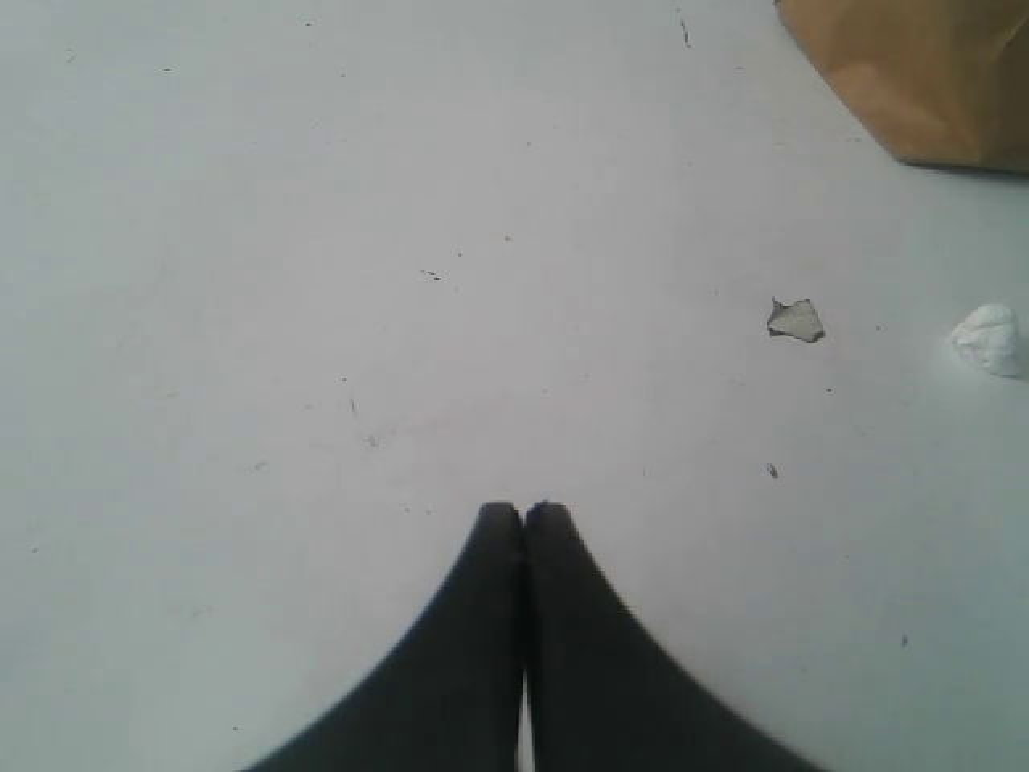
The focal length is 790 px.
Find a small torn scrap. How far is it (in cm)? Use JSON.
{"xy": [795, 320], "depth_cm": 29.7}
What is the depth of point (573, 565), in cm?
9.5
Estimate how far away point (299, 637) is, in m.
0.219
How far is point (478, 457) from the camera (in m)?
0.257
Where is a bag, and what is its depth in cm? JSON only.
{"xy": [930, 73], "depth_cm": 34.1}
